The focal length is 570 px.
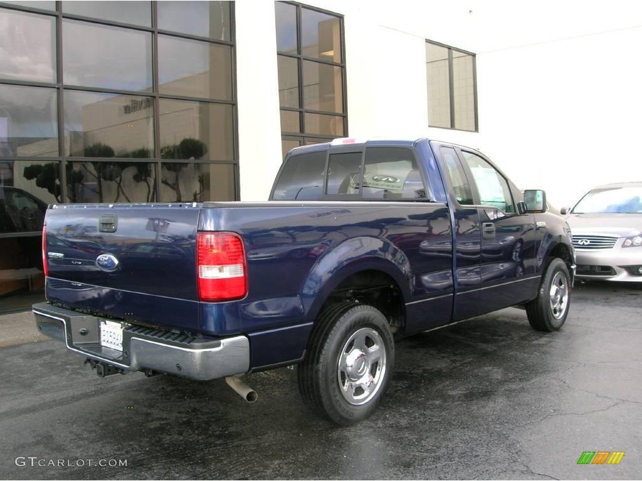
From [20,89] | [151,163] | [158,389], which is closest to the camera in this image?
[158,389]

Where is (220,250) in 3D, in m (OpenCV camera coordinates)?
(-0.53, 0.05, 2.99)

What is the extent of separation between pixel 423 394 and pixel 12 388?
11.1 ft

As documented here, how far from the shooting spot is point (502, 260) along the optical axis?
16.6ft

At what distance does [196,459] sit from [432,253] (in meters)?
2.19

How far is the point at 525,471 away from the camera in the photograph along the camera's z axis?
3066mm

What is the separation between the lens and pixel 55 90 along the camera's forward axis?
8047mm

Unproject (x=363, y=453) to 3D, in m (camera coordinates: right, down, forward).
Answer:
(0.25, 1.26, 3.34)

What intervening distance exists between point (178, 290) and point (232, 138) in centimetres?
740

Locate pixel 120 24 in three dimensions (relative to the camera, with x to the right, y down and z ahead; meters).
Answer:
(-3.10, -3.35, 8.77)

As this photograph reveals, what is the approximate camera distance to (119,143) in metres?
8.74

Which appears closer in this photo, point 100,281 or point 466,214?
point 100,281

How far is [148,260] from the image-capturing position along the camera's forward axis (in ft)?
10.7

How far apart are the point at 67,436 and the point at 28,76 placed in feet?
19.4

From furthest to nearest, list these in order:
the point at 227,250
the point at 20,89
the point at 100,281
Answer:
the point at 20,89 → the point at 100,281 → the point at 227,250

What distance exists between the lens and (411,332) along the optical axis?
4262 millimetres

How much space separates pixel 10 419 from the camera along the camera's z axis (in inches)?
158

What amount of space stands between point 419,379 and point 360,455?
1472 mm

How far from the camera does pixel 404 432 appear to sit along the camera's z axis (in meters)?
3.63

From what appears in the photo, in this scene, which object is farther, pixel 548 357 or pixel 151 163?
pixel 151 163

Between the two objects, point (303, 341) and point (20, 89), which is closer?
point (303, 341)

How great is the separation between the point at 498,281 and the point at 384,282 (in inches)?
57.4

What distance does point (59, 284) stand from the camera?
13.0ft
